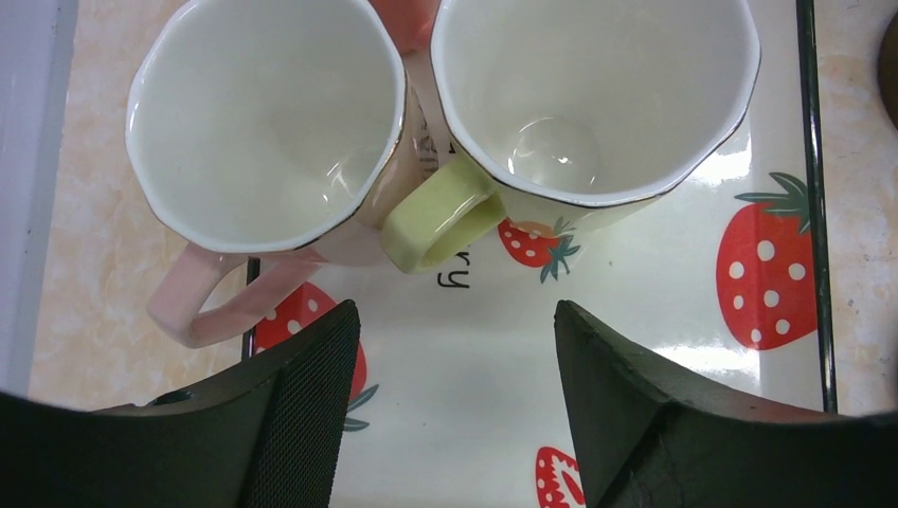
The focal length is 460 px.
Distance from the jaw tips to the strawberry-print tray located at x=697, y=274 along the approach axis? approximately 5.0 cm
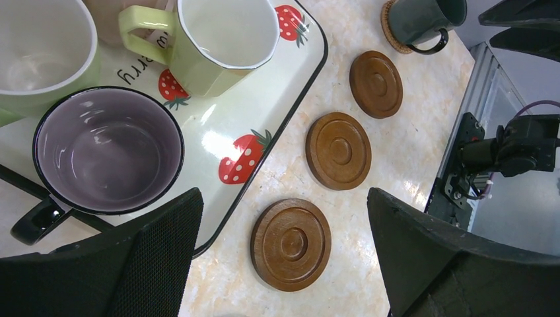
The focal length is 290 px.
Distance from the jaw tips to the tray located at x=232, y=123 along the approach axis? approximately 16.3 cm
